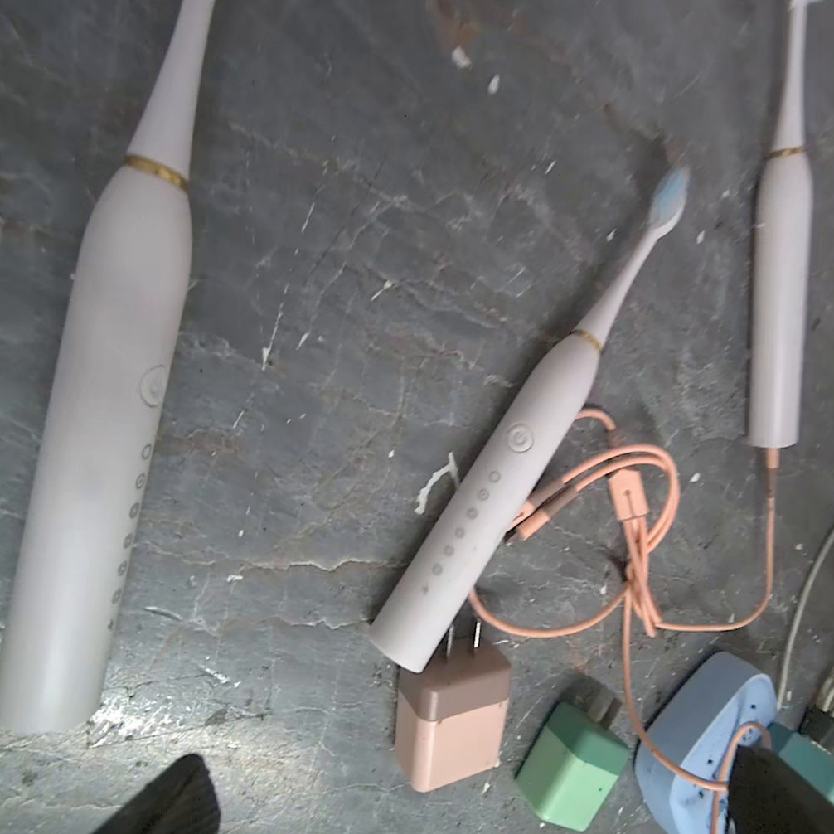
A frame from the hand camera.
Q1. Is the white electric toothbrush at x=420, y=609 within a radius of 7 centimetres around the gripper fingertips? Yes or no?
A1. no

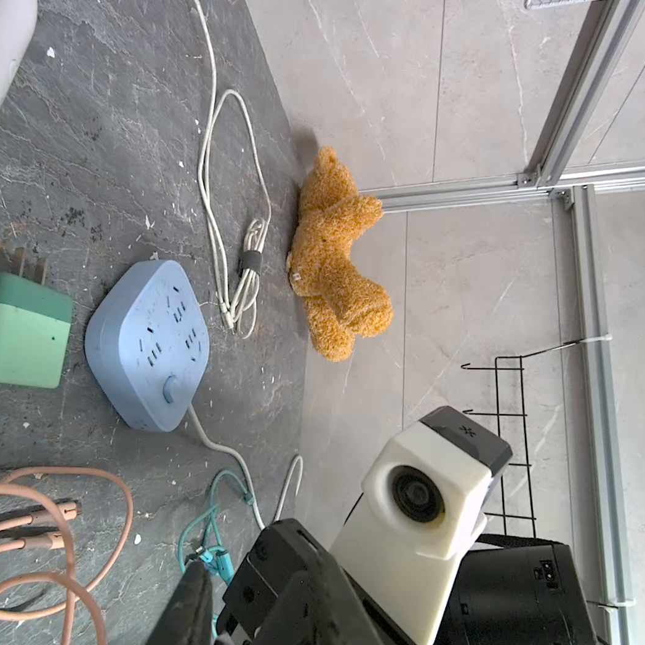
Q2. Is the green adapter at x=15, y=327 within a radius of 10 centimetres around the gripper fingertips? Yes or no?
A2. no

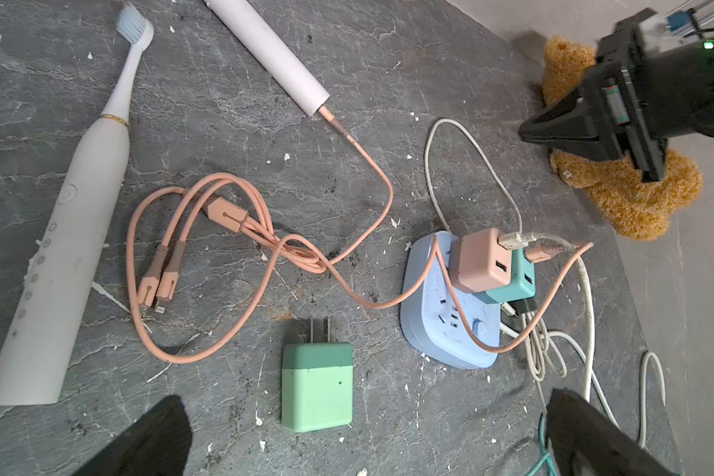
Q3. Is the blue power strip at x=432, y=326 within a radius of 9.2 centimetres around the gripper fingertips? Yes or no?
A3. no

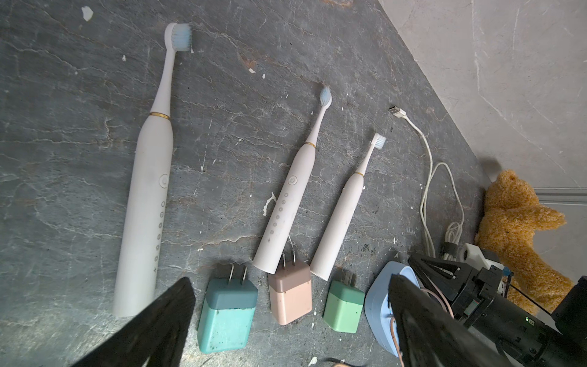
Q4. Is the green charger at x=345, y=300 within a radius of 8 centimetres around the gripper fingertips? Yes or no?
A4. no

